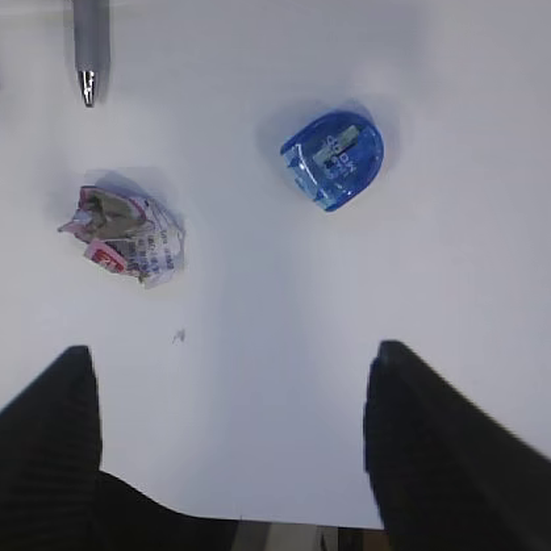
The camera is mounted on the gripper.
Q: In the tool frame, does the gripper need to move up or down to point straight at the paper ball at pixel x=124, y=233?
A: down
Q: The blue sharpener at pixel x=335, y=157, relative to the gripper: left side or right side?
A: right
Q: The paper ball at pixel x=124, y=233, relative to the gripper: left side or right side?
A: left
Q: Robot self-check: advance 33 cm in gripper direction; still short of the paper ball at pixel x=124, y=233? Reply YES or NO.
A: NO
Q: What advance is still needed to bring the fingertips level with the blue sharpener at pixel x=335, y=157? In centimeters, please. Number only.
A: 15.7
